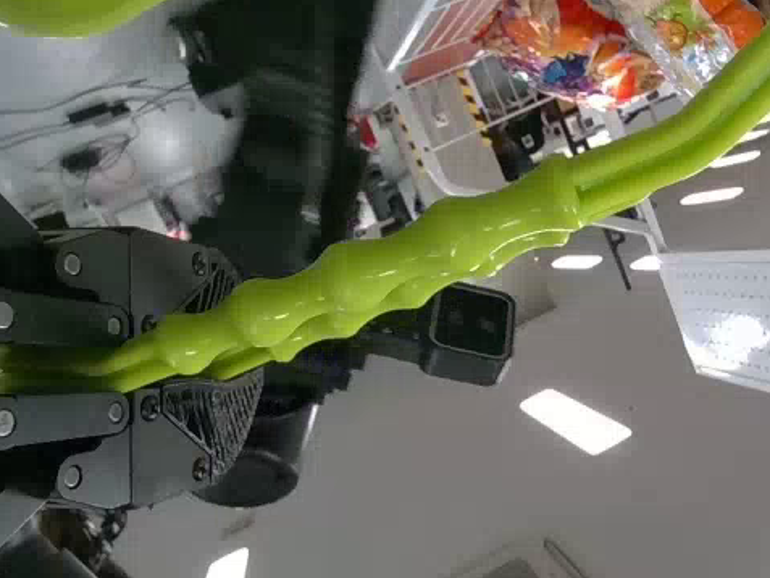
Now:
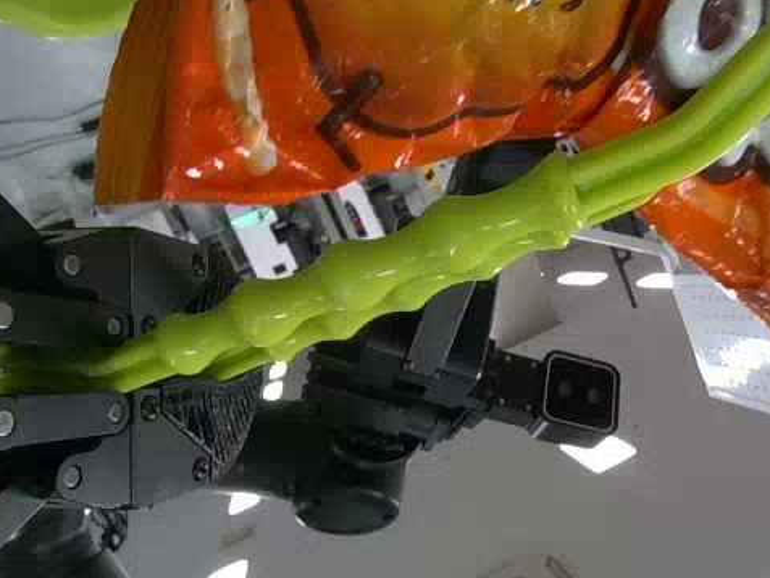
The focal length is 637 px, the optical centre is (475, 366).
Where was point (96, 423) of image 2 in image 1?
on the gripper
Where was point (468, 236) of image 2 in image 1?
moved
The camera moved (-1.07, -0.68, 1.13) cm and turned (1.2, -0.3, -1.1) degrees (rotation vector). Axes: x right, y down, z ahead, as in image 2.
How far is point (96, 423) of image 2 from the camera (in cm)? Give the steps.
Match in image 1: it moves with the camera, so can't triangulate
Estimated depth ≈ 13.7 cm
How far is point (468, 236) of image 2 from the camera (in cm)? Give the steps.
Match in image 1: it moved, so can't triangulate
Estimated depth ≈ 12.2 cm
